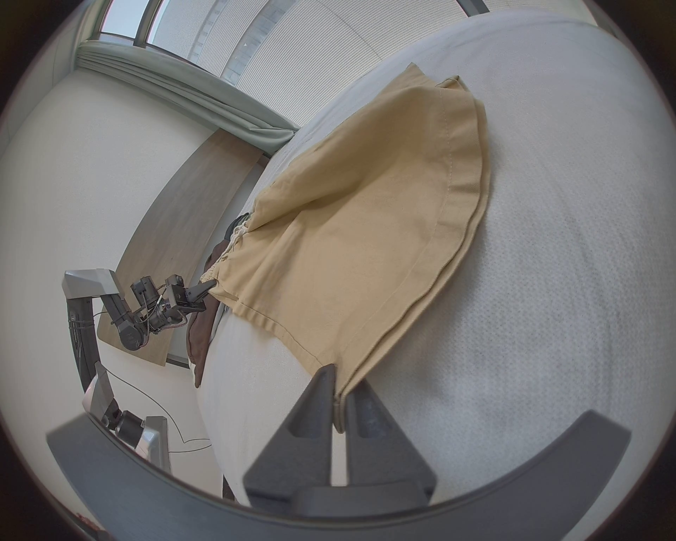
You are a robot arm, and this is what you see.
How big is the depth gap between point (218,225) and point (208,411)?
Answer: 66.8 centimeters.
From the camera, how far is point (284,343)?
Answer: 15.1 centimeters.
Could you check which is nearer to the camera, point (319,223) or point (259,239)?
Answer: Point (319,223).
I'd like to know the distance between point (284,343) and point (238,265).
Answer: 17.3 centimeters.
